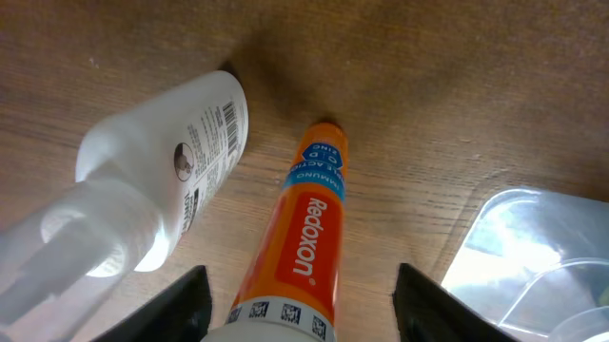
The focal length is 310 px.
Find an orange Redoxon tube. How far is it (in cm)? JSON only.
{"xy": [286, 297], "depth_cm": 7.1}
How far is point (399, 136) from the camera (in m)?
0.175
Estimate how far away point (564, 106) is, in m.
0.155
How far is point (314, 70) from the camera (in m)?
0.165
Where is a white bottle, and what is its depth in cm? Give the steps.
Position in the image: (159, 153)
Edges: (76, 173), (168, 254)
Apparent size = √((168 − 76)² + (254 − 173)²) = 123 px
True size ≈ 4.0 cm
Depth = focal length × true size / apparent size = 310 × 4.0 / 123 = 10.1 cm
